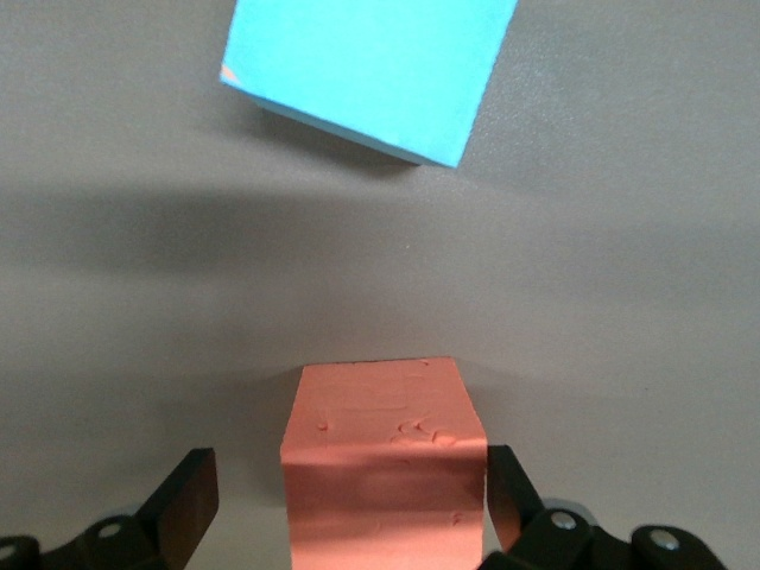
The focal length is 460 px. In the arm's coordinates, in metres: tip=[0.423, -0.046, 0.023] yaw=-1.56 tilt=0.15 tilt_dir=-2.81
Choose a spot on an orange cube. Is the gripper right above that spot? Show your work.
Orange cube: at (382, 463)
Where the gripper would land: (352, 454)
Offset right in the image ≈ 0.009 m
Offset up in the image ≈ 0.015 m
Image right, in the arm's axes = (cos(yaw), sin(yaw)) = (cos(-1.56), sin(-1.56)) = (0.011, -1.000)
Image up, in the arm's axes = (-sin(yaw), cos(yaw)) = (1.000, 0.011)
Move = offset right × image right + offset up × image up = 0.009 × (0.011, -1.000) + 0.015 × (1.000, 0.011) = (0.015, -0.009) m
Goal = tip + move = (0.423, -0.046) + (0.015, -0.009) = (0.438, -0.055) m
Length of the move = √(0.015² + (-0.009)²) = 0.017 m
Lined up (within 0.02 m)? 0.017 < 0.02, so yes
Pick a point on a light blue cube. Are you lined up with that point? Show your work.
Light blue cube: at (369, 71)
Where the gripper would land: (352, 454)
Offset right in the image ≈ 0.007 m
Offset up in the image ≈ 0.121 m
Image right, in the arm's axes = (cos(yaw), sin(yaw)) = (cos(-1.56), sin(-1.56)) = (0.011, -1.000)
Image up, in the arm's axes = (-sin(yaw), cos(yaw)) = (1.000, 0.011)
Move = offset right × image right + offset up × image up = 0.007 × (0.011, -1.000) + 0.121 × (1.000, 0.011) = (0.121, -0.006) m
Goal = tip + move = (0.423, -0.046) + (0.121, -0.006) = (0.544, -0.052) m
Length of the move = √(0.121² + (-0.006)²) = 0.121 m
Lined up (within 0.02 m)? 0.121 ≥ 0.02, so no
